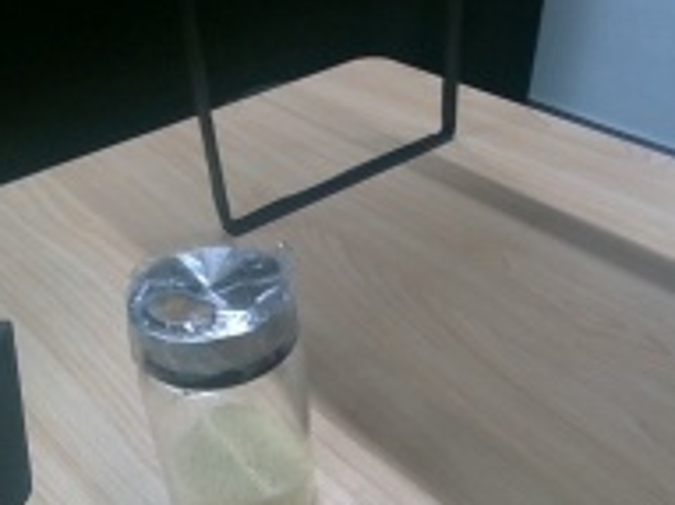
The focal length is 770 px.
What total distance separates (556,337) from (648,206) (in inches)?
6.63

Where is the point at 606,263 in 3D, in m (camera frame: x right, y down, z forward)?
(0.167, 0.007, 0.485)

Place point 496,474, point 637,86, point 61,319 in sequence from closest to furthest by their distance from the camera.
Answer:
point 496,474, point 61,319, point 637,86

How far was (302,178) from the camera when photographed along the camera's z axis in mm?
611

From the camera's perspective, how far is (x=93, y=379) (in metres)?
0.414

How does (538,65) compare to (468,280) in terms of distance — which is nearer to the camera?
(468,280)

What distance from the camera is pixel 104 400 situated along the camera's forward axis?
0.399 meters

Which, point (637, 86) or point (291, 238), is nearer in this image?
point (291, 238)

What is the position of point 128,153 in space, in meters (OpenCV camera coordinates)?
(-0.179, -0.084, 0.663)

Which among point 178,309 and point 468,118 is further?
point 468,118

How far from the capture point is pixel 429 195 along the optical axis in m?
0.571

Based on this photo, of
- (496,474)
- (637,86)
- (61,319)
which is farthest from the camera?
(637,86)

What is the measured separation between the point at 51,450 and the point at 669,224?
0.407 metres

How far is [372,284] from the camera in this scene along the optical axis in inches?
18.92

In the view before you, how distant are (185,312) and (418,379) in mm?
164

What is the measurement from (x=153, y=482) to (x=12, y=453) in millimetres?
280

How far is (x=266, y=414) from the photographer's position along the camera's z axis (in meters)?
0.295

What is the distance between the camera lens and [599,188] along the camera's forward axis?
0.565m

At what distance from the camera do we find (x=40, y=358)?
0.432 metres

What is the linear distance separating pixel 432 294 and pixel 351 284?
0.051 metres

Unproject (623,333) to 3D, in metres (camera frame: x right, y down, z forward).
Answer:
(0.157, 0.045, 0.423)

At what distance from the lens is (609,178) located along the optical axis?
1.894 ft

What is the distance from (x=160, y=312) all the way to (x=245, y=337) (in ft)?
0.106
